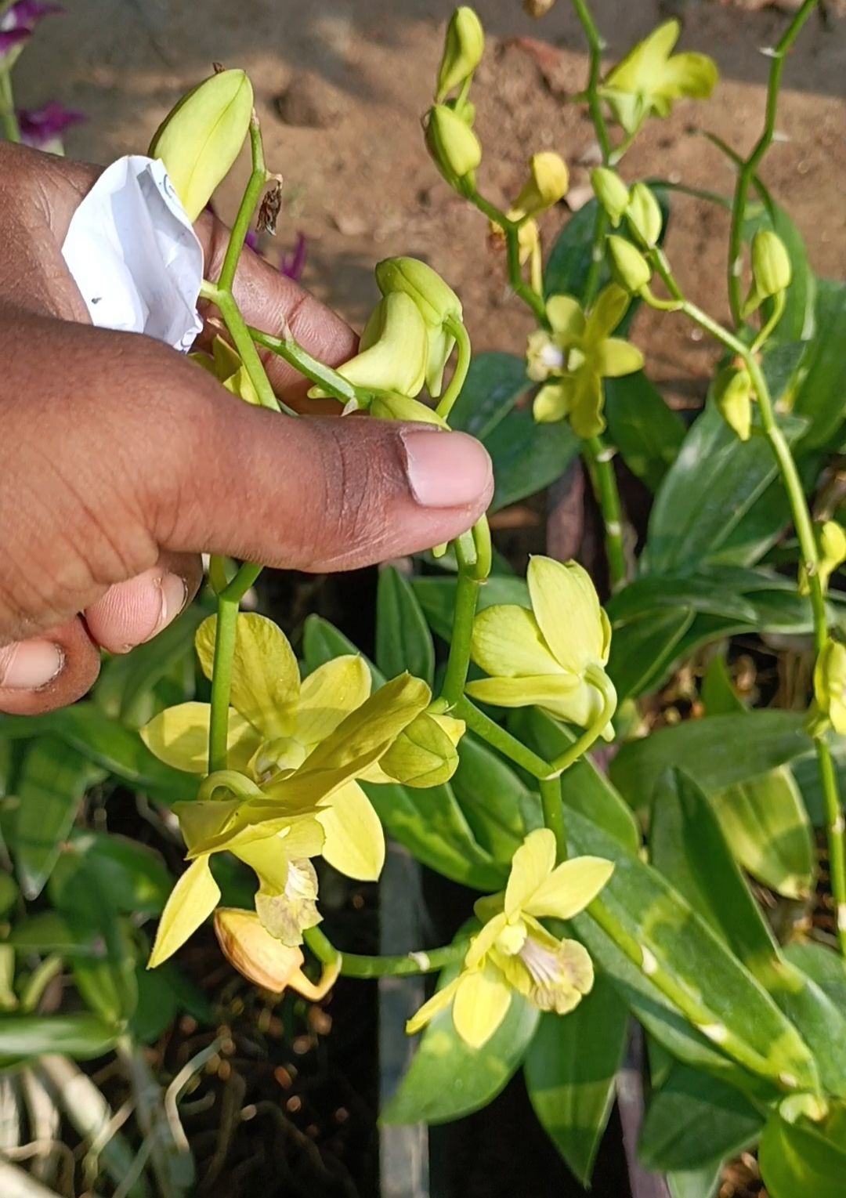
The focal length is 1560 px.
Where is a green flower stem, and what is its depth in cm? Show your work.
Pixel: (682, 997)
Edge pixels: (588, 908), (794, 1088)
Size in the image = √((794 − 588)² + (1088 − 908)²) = 274 px
Real size ≈ 5.8 cm
Depth = focal length × real size / size in the image = 1560 × 5.8 / 274 = 33.0 cm
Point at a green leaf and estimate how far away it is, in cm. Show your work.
Pixel: (692, 961)
Edge pixels: (567, 821), (811, 1087)
Size in the image = √((811 − 567)² + (1087 − 821)²) = 361 px
Real size ≈ 8.4 cm
Depth = focal length × real size / size in the image = 1560 × 8.4 / 361 = 36.3 cm
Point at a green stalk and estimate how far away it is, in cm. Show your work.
Pixel: (384, 964)
Edge pixels: (312, 951), (459, 960)
Size in the image = √((459 − 312)² + (960 − 951)²) = 147 px
Real size ≈ 3.0 cm
Depth = focal length × real size / size in the image = 1560 × 3.0 / 147 = 31.8 cm
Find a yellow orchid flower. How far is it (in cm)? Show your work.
Pixel: (280, 779)
Edge pixels: (156, 964), (336, 659)
Size in the image = √((336 − 156)² + (964 − 659)²) = 354 px
Real size ≈ 6.7 cm
Depth = focal length × real size / size in the image = 1560 × 6.7 / 354 = 29.5 cm
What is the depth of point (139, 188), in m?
0.275
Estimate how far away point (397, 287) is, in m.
0.287
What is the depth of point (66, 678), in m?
0.408
